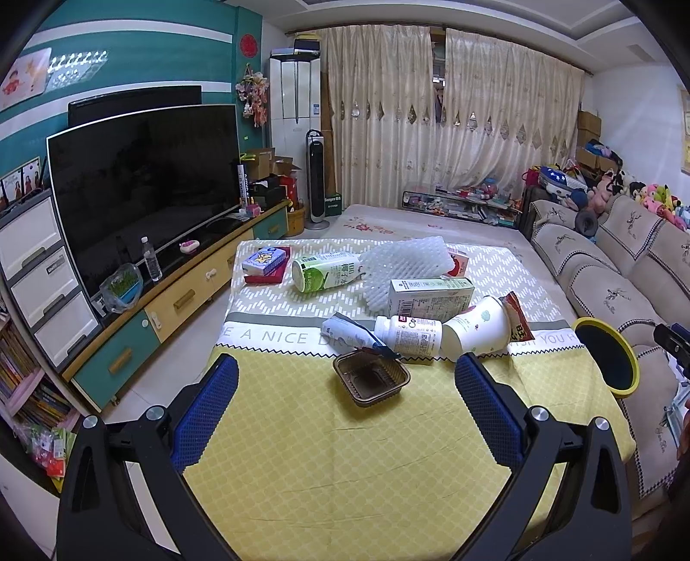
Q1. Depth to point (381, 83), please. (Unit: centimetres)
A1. roughly 223 cm

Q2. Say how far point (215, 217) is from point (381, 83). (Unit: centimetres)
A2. roughly 221 cm

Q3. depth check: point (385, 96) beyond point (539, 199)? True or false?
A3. true

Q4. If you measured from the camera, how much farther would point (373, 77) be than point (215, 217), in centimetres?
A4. roughly 48 cm

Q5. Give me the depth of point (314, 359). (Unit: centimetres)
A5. roughly 33 cm

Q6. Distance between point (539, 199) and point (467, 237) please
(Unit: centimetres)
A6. roughly 89 cm

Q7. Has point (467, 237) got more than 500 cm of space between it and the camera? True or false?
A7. false

